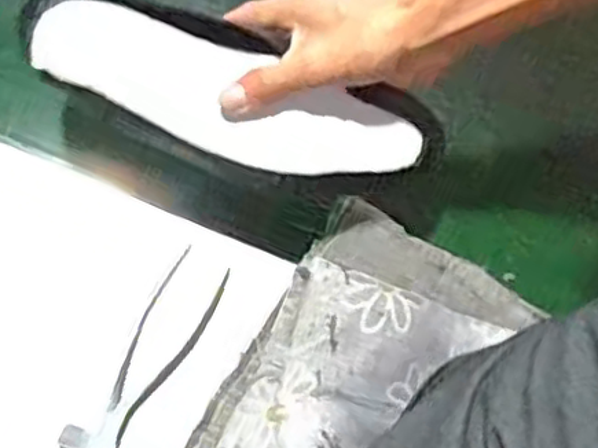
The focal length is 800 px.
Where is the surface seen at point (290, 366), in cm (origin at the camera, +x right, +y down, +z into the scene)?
(-0.7, 9.6, 54.3)

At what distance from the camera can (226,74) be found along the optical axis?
1.733ft

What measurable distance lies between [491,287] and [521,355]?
0.15 m

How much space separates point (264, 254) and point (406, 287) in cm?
10.6

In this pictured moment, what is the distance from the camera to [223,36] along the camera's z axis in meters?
0.53

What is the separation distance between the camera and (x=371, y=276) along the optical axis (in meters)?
0.57

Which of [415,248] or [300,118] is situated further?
[415,248]

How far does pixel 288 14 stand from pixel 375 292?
0.637 feet

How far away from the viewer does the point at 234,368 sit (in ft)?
1.90

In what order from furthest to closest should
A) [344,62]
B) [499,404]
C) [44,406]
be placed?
[44,406] → [344,62] → [499,404]

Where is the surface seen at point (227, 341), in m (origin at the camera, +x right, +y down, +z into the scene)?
(-0.054, 0.086, 0.586)

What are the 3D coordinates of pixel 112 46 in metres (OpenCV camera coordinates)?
(-0.124, -0.117, 0.519)

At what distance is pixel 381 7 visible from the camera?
490 mm

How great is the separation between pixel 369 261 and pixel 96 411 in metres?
0.22

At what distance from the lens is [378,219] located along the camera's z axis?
60.0 cm

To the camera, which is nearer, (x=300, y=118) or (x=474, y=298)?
(x=300, y=118)

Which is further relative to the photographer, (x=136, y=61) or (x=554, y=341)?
(x=136, y=61)

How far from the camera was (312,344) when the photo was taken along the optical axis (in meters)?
0.54

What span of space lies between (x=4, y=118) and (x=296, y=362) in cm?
32.2

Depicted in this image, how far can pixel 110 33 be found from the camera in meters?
0.52

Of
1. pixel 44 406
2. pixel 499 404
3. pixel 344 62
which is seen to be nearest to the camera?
pixel 499 404

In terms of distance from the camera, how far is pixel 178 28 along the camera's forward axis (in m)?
0.53

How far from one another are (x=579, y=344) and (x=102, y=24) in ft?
1.13
